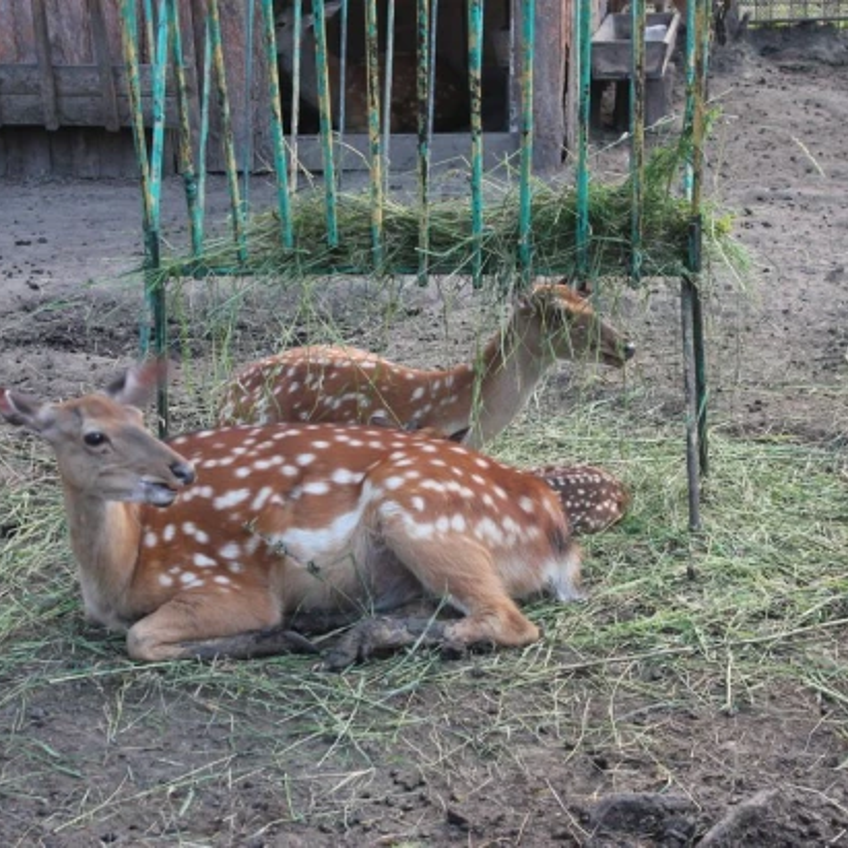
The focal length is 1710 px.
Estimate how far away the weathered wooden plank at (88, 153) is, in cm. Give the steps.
Edges: (87, 128), (88, 178)
Real size ≈ 34.7 cm
Apparent size = √((88 − 87)² + (178 − 128)²) = 50 px
Depth = focal length × real size ÷ apparent size = 1710 × 34.7 ÷ 50 = 1186.7 cm
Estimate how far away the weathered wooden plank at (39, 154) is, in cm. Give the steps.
Edges: (39, 129), (38, 179)
Real size ≈ 35.6 cm
Apparent size = √((39 − 38)² + (179 − 129)²) = 50 px
Depth = focal length × real size ÷ apparent size = 1710 × 35.6 ÷ 50 = 1217.5 cm
